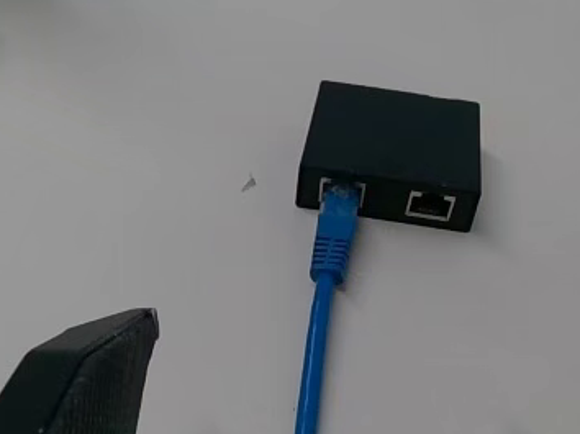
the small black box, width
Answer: About 2.0 inches.
